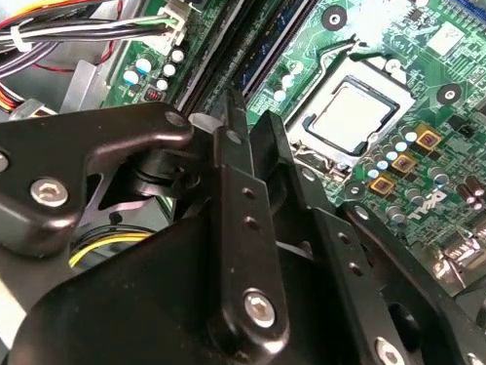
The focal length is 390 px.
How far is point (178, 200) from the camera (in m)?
0.12
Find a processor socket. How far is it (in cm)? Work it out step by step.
Pixel: (354, 104)
Endpoints: (316, 152), (384, 70)
Apparent span = √((384 - 316)² + (152 - 70)²) = 107 px
Actual span ≈ 5.5 cm
Distance from the camera = focal length · actual span / apparent span = 390 · 5.5 / 107 = 20.0 cm
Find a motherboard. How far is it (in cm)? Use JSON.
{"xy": [350, 25], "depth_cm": 18.4}
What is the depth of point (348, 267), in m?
0.09
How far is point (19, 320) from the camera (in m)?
0.06
